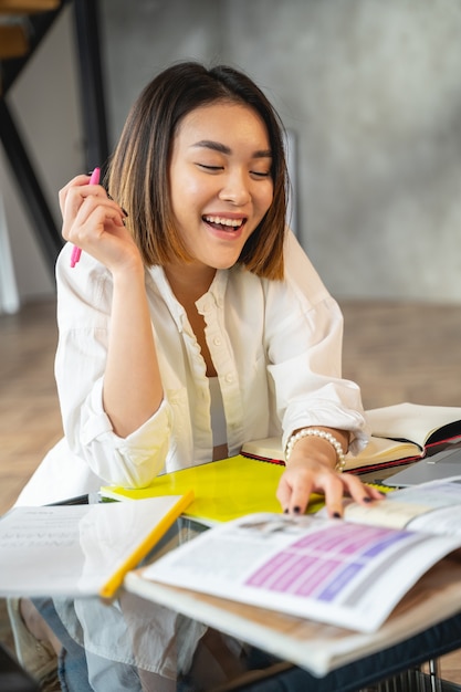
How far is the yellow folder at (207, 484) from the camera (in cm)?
110.9
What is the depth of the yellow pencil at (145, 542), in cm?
87.2
